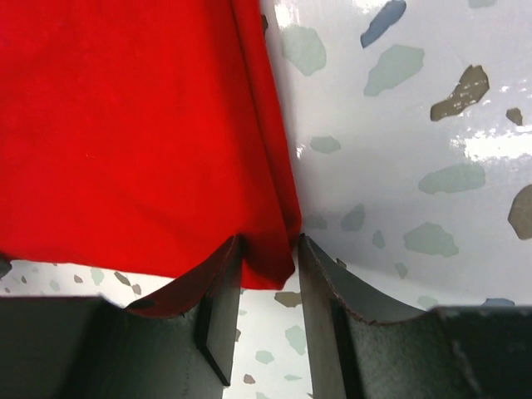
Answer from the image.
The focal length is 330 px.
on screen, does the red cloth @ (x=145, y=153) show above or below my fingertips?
above
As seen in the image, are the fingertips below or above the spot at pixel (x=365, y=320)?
above
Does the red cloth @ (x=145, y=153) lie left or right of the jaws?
left
